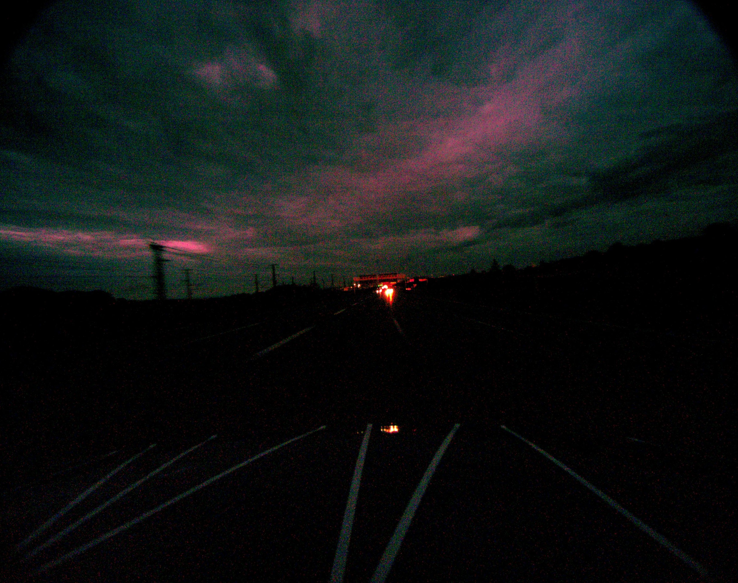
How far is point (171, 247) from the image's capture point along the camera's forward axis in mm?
41298

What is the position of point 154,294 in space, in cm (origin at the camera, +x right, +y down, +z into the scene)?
(-3303, -5, 3966)

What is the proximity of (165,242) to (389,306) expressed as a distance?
38.7 metres

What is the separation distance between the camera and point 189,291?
7712cm

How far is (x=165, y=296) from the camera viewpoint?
4073 centimetres

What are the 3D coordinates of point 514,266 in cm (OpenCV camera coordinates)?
(4015, -790, 7237)

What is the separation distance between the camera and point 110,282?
3810 centimetres

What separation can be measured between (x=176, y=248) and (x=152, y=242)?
3.02 m

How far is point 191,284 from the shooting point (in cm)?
7756

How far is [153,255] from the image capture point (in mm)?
39917

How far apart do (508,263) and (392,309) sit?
2527 inches

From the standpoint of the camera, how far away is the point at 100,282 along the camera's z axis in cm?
3713

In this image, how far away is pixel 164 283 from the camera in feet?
134

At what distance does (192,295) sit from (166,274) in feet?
139

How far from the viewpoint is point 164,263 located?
40643mm

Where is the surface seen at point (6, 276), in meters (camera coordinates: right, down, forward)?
(-38.66, -1.91, 27.50)
